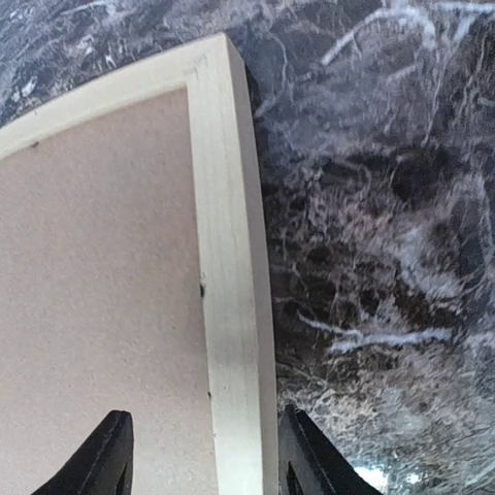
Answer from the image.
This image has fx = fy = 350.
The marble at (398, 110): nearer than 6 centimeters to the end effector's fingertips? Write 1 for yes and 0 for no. 0
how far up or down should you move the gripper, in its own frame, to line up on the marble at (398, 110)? 8.5 centimeters up
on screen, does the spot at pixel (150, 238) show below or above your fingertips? above
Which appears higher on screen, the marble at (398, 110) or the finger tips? the marble at (398, 110)
